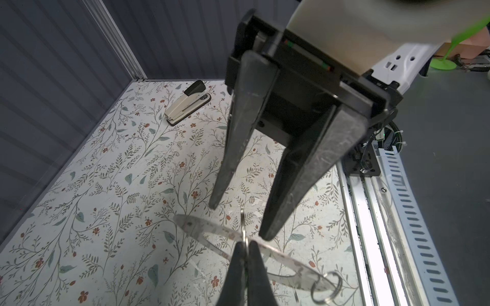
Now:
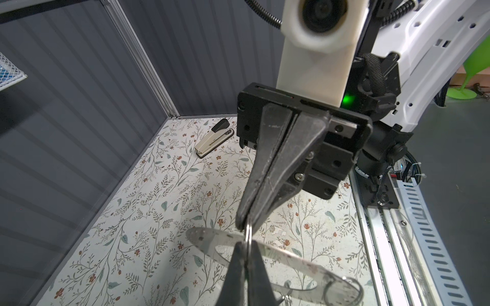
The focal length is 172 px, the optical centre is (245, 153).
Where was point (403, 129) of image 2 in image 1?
[399, 88]
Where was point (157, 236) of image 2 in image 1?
[120, 212]
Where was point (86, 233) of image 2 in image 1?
[30, 213]
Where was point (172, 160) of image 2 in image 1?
[138, 128]
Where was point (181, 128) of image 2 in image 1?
[149, 92]
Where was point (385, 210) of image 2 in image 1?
[366, 178]
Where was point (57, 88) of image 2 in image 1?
out of view
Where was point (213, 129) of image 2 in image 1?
[186, 92]
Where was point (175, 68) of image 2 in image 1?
[137, 14]
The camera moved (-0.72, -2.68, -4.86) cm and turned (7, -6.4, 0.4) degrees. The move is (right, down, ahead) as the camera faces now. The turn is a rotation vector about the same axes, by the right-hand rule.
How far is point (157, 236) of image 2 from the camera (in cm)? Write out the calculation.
Same point in image 1: (120, 212)
Lens distortion: small, but non-square pixels can throw off triangulation
Depth by eye ~ 44.1 cm
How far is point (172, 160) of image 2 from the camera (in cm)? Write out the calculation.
Same point in image 1: (138, 128)
Lens distortion: small
Corrected for the turn = (138, 128) rotated by (-7, 6.4, -0.4) degrees = (164, 151)
Parallax in y = 151 - 160 = -9 px, too small to triangulate
Depth by eye ~ 61.4 cm
